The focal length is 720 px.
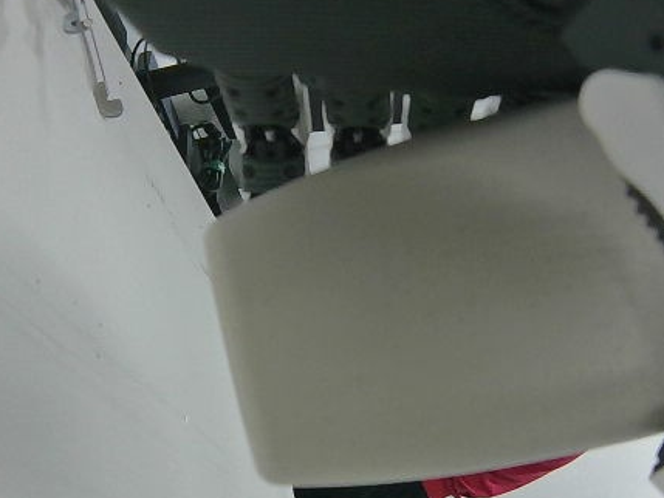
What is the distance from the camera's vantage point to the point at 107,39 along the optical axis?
74.7 centimetres

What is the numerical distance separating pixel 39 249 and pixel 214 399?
0.411 meters

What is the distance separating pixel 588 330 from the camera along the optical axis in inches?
4.27

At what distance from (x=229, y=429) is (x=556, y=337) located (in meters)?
0.845

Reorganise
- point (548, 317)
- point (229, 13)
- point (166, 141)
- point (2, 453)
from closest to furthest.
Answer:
point (229, 13), point (548, 317), point (2, 453), point (166, 141)

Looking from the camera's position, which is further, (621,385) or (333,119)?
(333,119)

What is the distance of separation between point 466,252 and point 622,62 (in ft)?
0.136

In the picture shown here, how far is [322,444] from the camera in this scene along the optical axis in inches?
4.80

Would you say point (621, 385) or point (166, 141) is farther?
point (166, 141)

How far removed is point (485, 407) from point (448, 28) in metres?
0.059

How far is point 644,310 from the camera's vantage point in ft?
0.353

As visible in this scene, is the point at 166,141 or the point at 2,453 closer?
the point at 2,453

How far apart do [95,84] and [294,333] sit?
2.039ft

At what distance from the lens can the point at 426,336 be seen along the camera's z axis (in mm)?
114

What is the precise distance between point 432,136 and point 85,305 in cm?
49.1

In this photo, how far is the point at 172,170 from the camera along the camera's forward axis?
2.951 ft

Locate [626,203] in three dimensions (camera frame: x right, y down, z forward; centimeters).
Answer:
(4.4, -0.7, 10.6)

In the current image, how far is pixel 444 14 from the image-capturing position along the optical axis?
8.5cm

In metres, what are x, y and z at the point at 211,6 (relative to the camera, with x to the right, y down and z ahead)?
(-0.015, -0.029, 0.088)

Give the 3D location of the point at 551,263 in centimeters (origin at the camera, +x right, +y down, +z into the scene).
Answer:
(3.4, 0.2, 10.9)

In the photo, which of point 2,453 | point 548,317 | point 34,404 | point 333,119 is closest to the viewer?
point 548,317

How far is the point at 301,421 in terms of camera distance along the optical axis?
0.402 feet

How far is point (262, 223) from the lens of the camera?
122 mm
